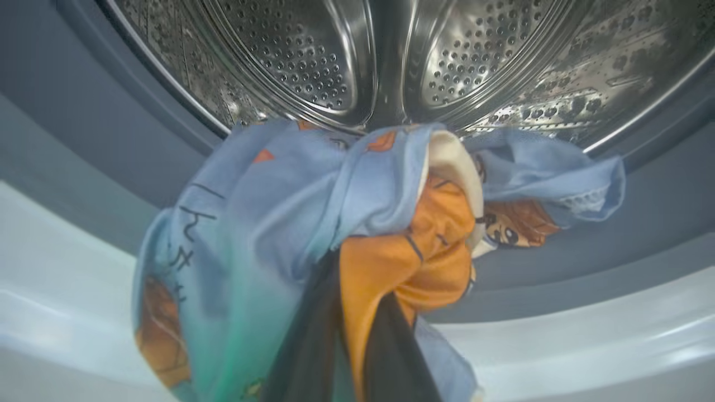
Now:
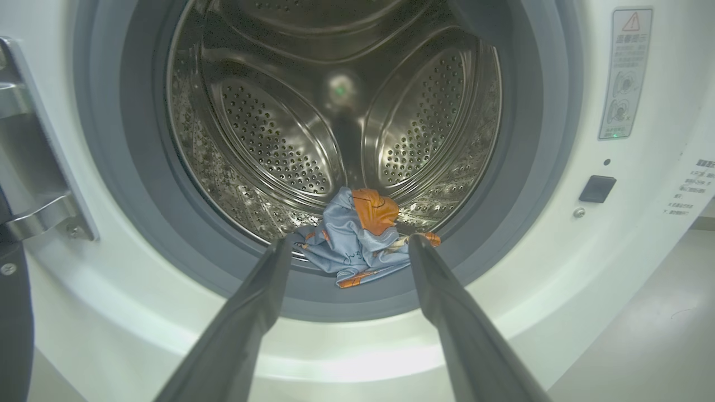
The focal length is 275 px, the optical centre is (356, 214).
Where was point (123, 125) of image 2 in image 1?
out of view
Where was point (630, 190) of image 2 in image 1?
out of view
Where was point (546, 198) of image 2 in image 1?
out of view
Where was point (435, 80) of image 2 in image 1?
out of view
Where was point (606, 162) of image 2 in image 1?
out of view
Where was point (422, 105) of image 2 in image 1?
out of view
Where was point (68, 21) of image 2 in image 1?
out of view
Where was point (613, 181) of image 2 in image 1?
out of view
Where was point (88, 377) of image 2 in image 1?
out of view
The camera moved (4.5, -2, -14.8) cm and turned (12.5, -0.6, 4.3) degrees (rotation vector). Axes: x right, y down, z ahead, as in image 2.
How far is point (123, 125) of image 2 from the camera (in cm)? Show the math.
Same point in image 1: out of view, so can't triangulate
Estimated depth ≈ 17.4 cm
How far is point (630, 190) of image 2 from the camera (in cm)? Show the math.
Same point in image 1: out of view, so can't triangulate
Estimated depth ≈ 20.4 cm
